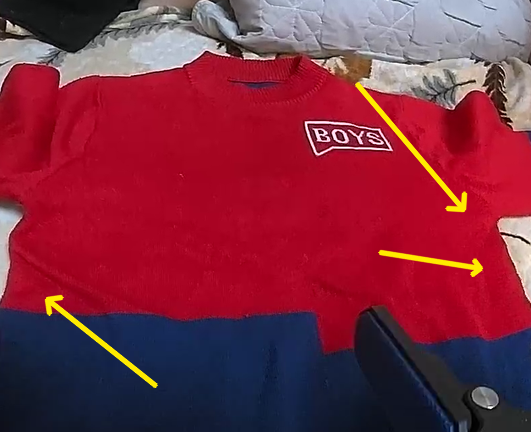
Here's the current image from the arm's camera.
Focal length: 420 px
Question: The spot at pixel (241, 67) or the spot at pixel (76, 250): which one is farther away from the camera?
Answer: The spot at pixel (241, 67) sits farther back.

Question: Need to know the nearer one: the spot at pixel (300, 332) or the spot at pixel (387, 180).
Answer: The spot at pixel (300, 332) sits closer.

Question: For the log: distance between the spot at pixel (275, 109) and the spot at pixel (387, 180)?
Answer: 13.0 cm

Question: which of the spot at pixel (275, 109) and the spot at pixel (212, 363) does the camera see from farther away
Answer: The spot at pixel (275, 109) is deeper.

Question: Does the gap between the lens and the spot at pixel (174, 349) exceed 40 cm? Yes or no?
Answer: no

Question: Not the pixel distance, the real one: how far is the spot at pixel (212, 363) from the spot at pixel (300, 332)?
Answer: About 5.8 cm apart.

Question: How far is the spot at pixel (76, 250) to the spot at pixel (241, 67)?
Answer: Looks like 28.6 cm.

